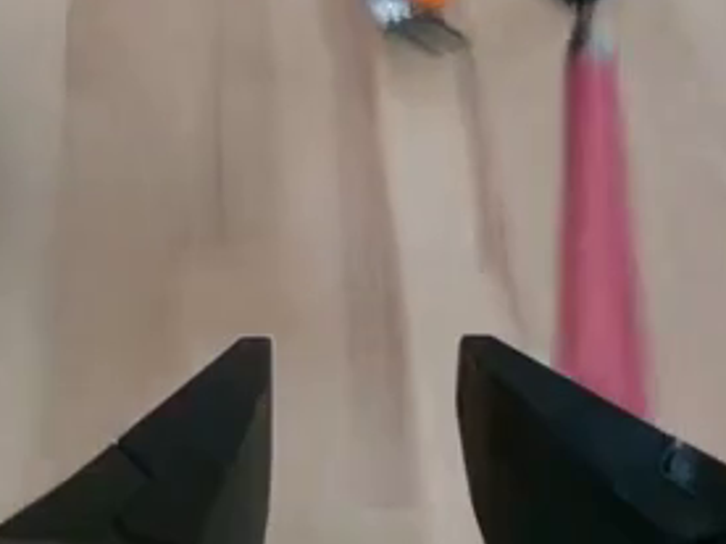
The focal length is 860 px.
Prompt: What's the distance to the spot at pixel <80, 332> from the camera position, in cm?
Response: 31.6 cm

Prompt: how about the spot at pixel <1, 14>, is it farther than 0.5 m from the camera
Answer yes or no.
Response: no

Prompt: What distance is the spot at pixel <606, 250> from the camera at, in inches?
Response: 14.8 in

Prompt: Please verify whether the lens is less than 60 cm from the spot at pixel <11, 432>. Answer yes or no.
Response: yes

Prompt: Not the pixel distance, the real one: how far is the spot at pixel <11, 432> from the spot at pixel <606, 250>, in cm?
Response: 25.0 cm

